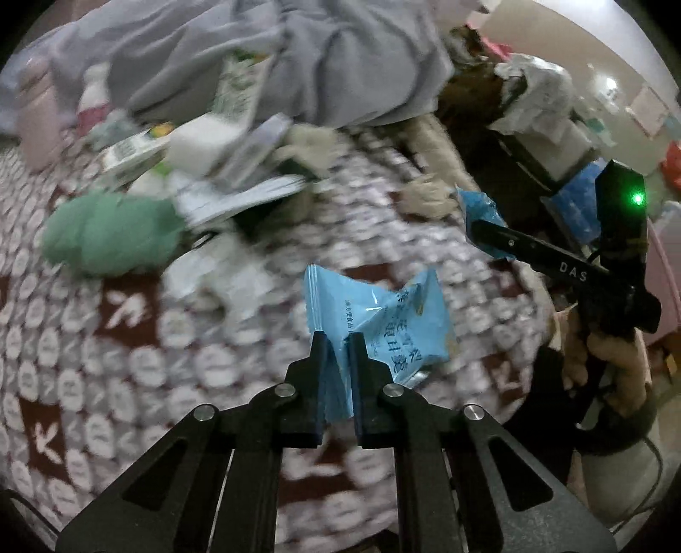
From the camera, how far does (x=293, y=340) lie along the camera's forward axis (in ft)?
0.610

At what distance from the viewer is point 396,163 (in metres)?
0.328

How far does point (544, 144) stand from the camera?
89.2 centimetres

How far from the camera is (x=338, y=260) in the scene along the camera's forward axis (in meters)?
0.237

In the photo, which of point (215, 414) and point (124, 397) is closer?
point (215, 414)

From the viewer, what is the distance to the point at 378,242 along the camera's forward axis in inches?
10.26

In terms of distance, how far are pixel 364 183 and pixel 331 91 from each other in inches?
5.14

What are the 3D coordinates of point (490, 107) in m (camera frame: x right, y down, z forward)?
(0.861, -0.952, 1.043)

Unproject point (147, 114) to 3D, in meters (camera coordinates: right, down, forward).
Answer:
(-0.260, -0.225, 0.237)

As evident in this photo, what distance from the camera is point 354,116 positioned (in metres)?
0.294

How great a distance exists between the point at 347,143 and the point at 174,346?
32.6 centimetres

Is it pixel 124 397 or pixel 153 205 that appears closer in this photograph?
pixel 124 397

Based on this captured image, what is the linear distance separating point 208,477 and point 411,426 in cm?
5.8

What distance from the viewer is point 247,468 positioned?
4.8 cm

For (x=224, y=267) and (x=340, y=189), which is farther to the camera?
(x=340, y=189)

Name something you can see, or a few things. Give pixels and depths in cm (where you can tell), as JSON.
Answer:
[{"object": "patterned bedspread", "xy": [127, 365], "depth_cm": 13.0}, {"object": "flat light-blue snack wrapper", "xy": [383, 314]}, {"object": "green cloth", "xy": [106, 238]}]

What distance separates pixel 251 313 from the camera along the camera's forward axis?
0.617ft

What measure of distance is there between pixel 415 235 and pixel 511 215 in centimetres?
143.3
